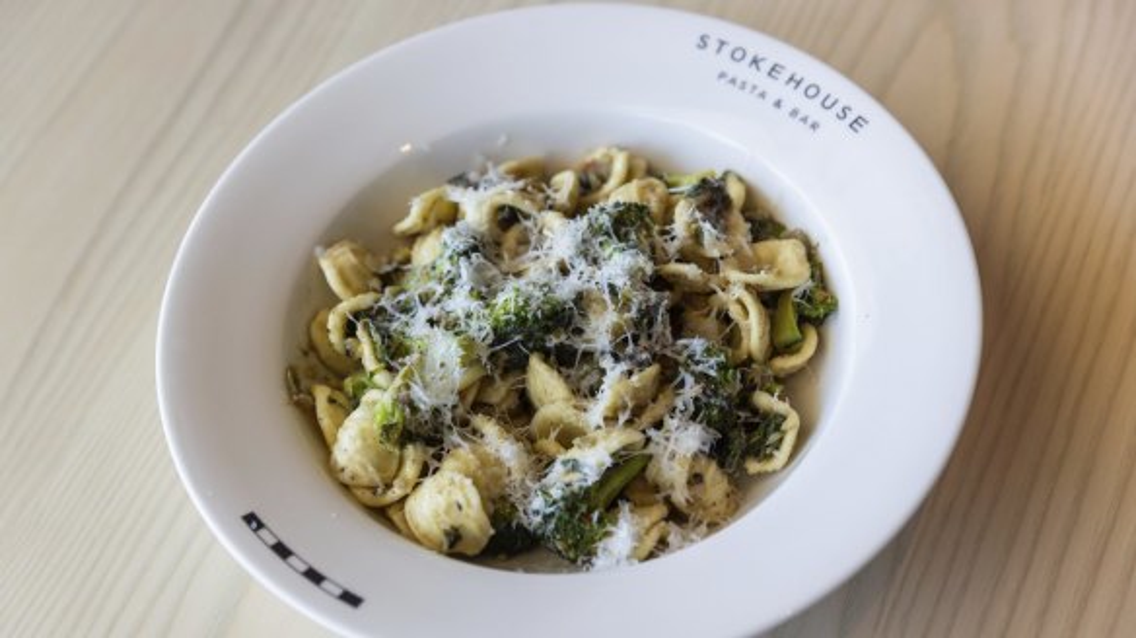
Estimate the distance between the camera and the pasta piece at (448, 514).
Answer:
488 mm
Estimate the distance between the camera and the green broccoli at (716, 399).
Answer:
509 mm
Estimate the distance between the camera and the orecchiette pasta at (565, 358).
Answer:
526 mm
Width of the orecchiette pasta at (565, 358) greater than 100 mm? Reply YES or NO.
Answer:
YES
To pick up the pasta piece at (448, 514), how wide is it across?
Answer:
27 mm
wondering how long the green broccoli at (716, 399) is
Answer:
43 mm
